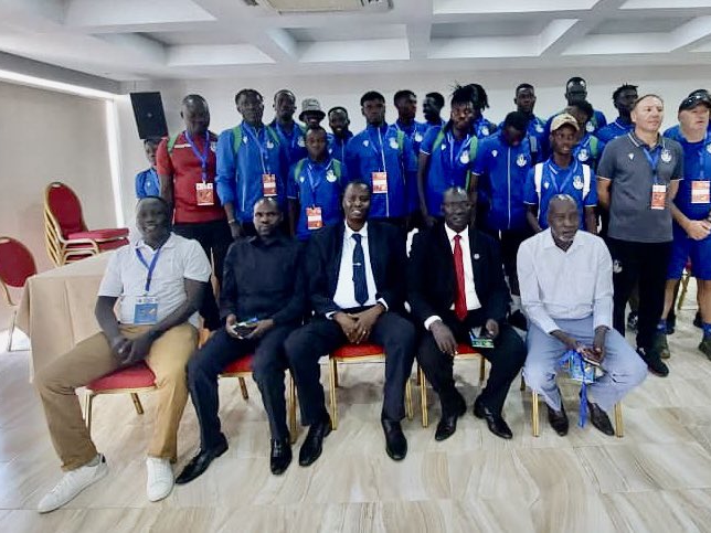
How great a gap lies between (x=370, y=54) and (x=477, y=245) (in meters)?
3.60

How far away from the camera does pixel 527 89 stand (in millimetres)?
4359

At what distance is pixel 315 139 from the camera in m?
3.53

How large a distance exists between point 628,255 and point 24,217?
5.37 meters

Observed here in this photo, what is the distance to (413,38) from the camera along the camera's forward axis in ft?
16.1

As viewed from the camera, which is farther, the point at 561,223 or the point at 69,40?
the point at 69,40

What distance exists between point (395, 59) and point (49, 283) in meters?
4.08

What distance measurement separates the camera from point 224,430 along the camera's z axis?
303cm

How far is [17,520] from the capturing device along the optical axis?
2.37 m

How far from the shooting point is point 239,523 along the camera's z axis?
2.26 m

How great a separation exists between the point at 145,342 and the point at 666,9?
13.2ft

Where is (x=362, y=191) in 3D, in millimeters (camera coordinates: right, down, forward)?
(39, -388, 2968)

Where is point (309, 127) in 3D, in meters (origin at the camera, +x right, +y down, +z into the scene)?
(-0.29, -0.88, 3.65)

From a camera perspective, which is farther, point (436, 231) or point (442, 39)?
point (442, 39)

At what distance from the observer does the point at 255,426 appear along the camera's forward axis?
3.07 meters

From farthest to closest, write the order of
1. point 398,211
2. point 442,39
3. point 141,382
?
1. point 442,39
2. point 398,211
3. point 141,382

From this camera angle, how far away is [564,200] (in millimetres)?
2737

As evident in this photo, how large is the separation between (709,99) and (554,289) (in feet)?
5.51

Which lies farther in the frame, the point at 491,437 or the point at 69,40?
the point at 69,40

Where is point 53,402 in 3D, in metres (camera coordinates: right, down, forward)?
(-1.27, 0.57, 2.48)

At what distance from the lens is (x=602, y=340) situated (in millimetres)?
2684

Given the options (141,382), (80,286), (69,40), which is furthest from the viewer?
(69,40)

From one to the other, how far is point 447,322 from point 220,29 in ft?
9.80
